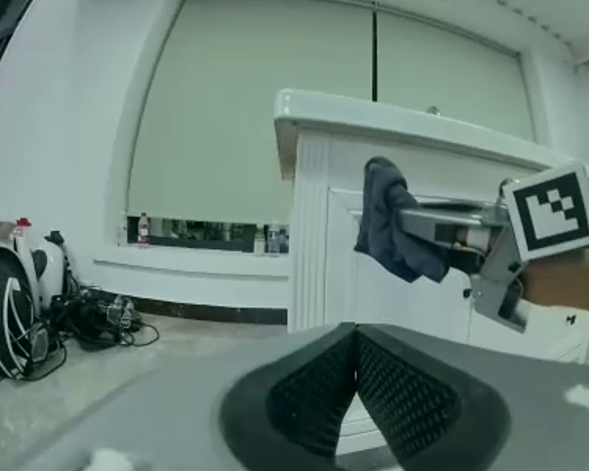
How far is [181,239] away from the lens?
1590 mm

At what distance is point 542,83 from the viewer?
46.76 inches

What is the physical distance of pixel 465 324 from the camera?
0.36 m

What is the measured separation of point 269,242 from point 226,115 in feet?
2.90

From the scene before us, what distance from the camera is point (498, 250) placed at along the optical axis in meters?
0.15

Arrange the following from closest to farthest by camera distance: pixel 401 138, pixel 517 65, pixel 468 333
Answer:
pixel 401 138 < pixel 468 333 < pixel 517 65

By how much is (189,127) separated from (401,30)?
6.065 ft

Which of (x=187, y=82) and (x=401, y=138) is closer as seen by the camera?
(x=401, y=138)

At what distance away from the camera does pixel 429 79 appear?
1.42 metres

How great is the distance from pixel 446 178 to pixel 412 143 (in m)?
0.09

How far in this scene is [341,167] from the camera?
341 millimetres

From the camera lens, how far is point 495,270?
15.7cm

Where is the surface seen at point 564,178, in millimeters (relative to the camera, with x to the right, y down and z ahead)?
(188, -36, 97)

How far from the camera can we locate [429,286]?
35.9 cm

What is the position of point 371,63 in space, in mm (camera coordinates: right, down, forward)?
(525, -1289, 1432)

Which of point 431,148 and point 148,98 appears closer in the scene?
point 431,148

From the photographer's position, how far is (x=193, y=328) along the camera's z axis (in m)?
1.26

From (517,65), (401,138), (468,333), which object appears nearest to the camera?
(401,138)

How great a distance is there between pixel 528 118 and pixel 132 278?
3443mm

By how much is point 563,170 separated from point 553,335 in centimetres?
64.5

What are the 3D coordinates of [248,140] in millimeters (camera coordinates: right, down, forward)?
(-309, -603, 1475)

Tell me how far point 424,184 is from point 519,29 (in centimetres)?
282.3

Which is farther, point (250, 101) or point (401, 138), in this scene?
point (250, 101)
